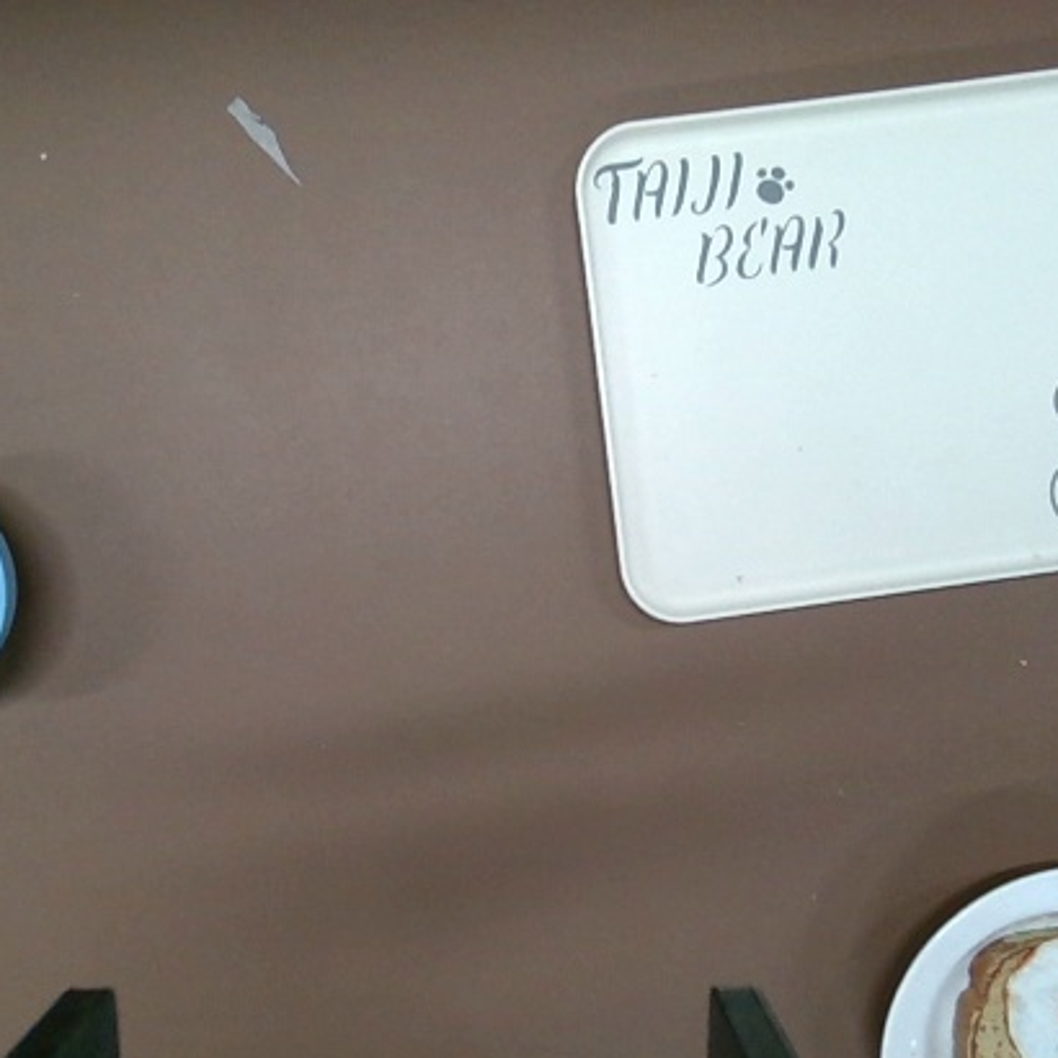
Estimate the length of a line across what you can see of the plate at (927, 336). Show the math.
Real size ~ 27.0 cm
Opposite edges: (918, 85), (980, 579)
Size in the image = sqrt((980 - 918)**2 + (579 - 85)**2) = 498 px
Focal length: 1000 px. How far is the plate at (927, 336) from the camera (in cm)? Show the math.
Distance from the camera = focal length * real size / size in the image = 1000 * 27.0 / 498 = 54.2 cm
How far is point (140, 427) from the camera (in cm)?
54.3
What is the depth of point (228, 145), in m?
0.53
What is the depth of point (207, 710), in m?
0.56
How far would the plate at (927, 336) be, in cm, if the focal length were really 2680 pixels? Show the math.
Distance from the camera = focal length * real size / size in the image = 2680 * 27.0 / 498 = 145.3 cm
